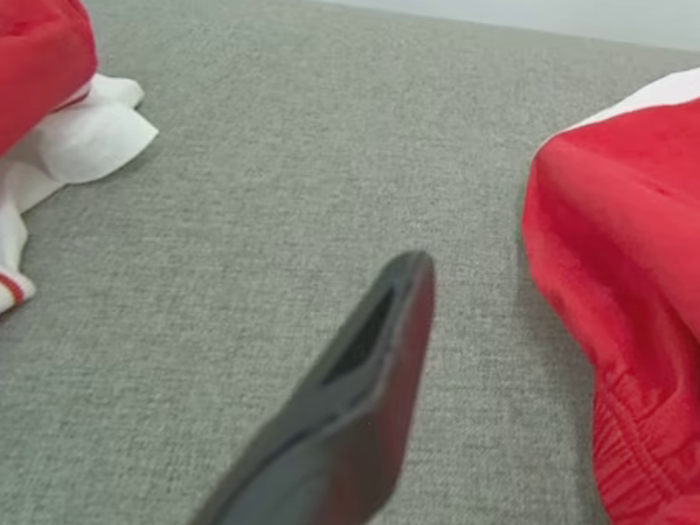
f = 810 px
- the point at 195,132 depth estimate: 12.0 in.
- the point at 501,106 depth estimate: 12.9 in.
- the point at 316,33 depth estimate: 15.4 in.
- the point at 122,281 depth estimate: 9.6 in.
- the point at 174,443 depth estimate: 8.1 in.
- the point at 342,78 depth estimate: 13.6 in.
